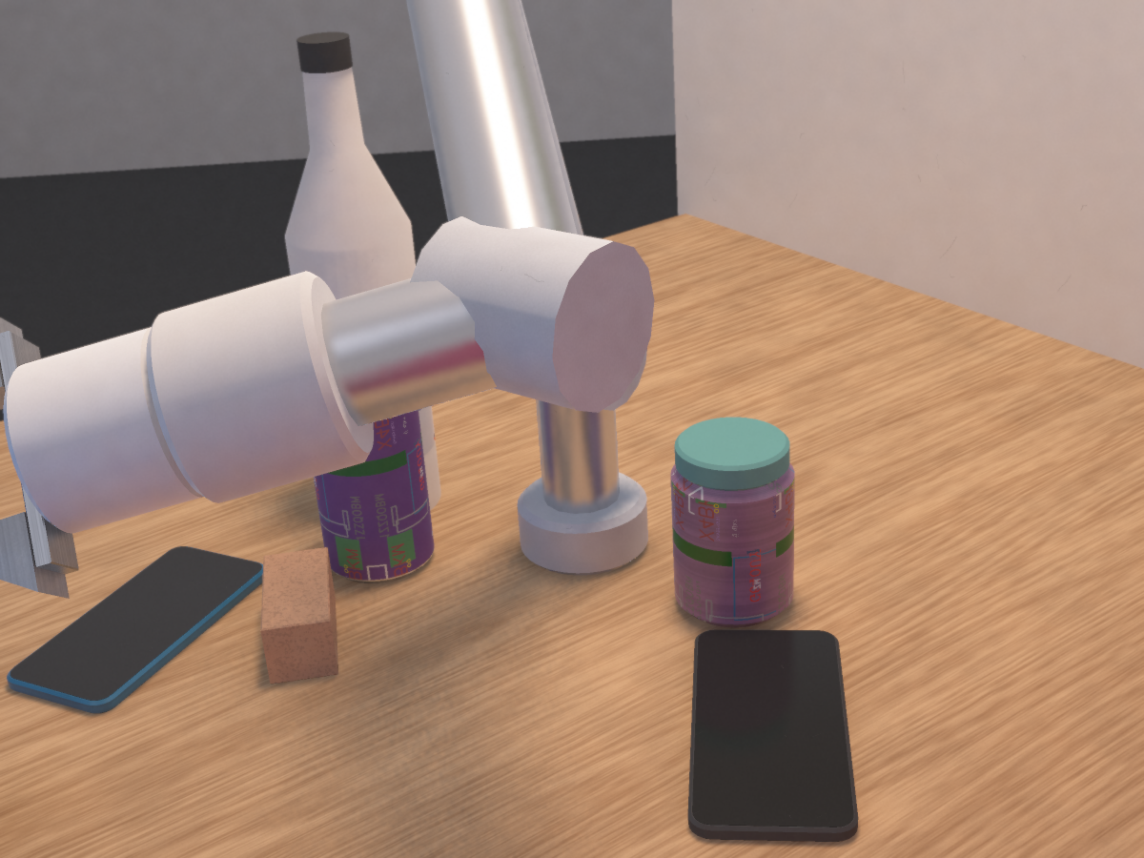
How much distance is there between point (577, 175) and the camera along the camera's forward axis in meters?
3.778

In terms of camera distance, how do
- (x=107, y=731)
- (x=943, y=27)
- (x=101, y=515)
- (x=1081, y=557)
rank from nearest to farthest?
(x=101, y=515)
(x=107, y=731)
(x=1081, y=557)
(x=943, y=27)

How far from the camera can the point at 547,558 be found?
88.3 centimetres

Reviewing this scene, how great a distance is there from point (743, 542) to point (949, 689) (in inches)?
5.08

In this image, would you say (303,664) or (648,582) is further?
(648,582)

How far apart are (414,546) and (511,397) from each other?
0.251m

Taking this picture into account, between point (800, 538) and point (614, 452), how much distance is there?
0.129 metres

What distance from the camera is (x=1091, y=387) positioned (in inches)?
42.18

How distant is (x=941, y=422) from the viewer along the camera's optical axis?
1.035m

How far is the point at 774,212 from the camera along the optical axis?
1369mm

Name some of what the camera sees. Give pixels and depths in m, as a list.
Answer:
- jar [733,521]: 0.790 m
- box [298,616]: 0.798 m

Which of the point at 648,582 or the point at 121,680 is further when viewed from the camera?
the point at 648,582

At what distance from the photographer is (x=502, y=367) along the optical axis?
1.670 ft

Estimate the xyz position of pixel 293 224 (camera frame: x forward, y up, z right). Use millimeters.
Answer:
(884, 121, -165)

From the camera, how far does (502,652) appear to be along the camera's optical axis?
0.819 meters

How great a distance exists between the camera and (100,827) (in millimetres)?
709

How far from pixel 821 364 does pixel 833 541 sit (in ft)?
0.860

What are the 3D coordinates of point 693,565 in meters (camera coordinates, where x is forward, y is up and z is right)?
(0.813, -0.075, 0.066)
